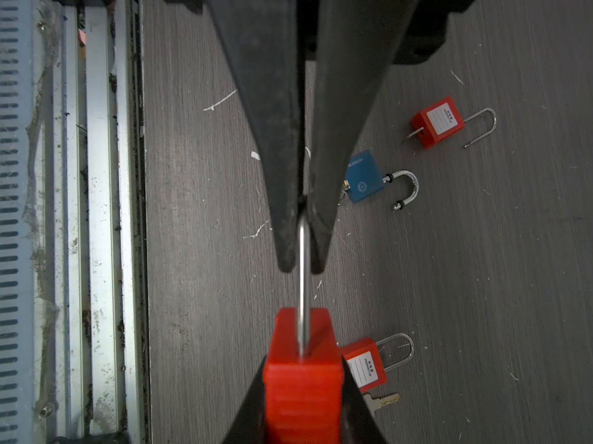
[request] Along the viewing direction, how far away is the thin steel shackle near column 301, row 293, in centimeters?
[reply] Close to 7.2 cm.
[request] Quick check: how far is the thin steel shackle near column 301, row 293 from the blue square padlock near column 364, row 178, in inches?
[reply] Just about 8.7 in.
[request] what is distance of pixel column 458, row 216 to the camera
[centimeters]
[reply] I'd say 29.4 cm.
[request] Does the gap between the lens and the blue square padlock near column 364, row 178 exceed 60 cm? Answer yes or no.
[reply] No
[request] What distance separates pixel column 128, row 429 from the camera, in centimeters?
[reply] The depth is 24.2 cm.
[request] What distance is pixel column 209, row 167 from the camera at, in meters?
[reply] Depth: 0.276 m.
